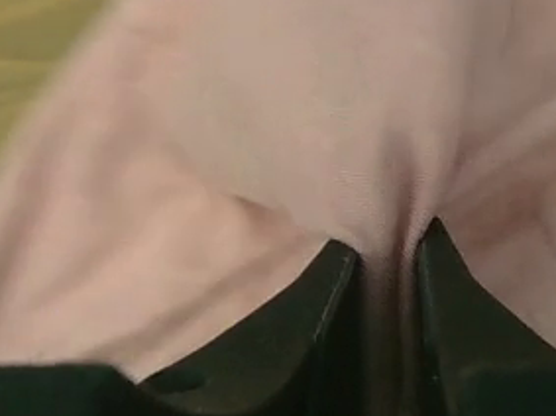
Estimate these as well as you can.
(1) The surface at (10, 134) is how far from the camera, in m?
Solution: 0.425 m.
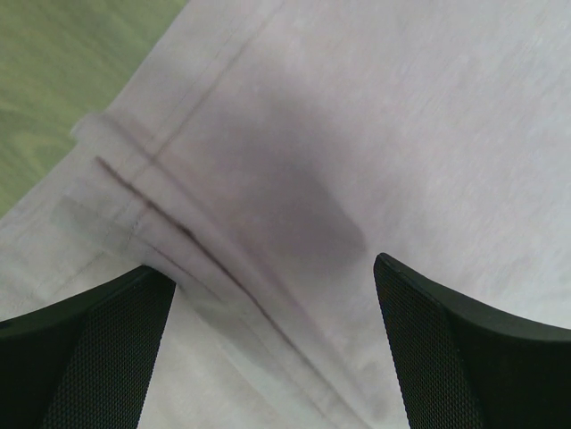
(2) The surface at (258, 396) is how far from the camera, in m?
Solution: 0.177 m.
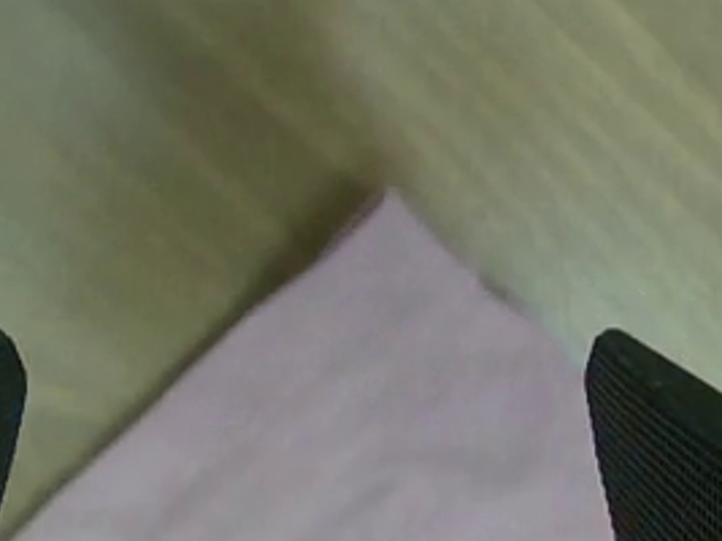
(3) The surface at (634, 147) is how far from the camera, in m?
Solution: 0.210 m.
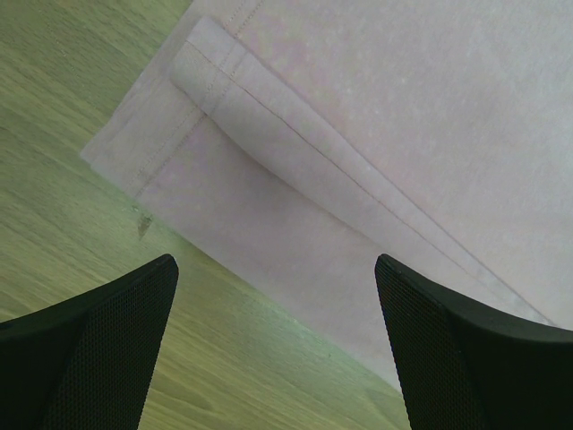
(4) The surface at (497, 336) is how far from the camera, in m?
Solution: 0.064 m.
